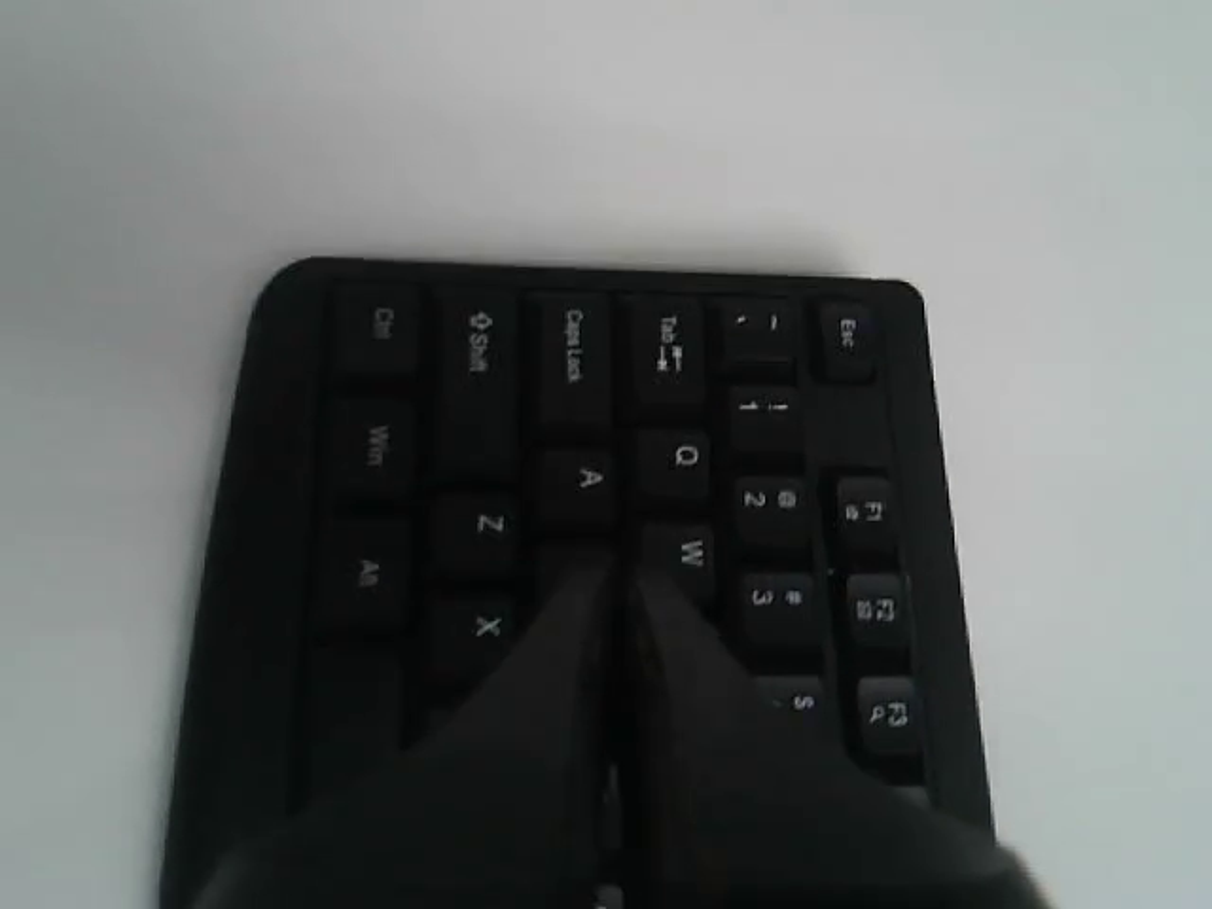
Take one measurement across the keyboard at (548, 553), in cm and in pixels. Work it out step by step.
Physical size ≈ 14.2 cm
Endpoints: (204, 588), (948, 513)
Apparent size = sqrt((948 - 204)^2 + (588 - 513)^2) = 748 px
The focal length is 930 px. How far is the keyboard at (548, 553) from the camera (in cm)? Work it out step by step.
Distance from the camera = focal length * physical size / apparent size = 930 * 14.2 / 748 = 17.7 cm
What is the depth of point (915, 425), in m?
0.19
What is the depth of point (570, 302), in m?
0.19
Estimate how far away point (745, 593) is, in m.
0.17
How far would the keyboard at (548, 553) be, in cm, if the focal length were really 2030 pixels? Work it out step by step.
Distance from the camera = focal length * physical size / apparent size = 2030 * 14.2 / 748 = 38.5 cm
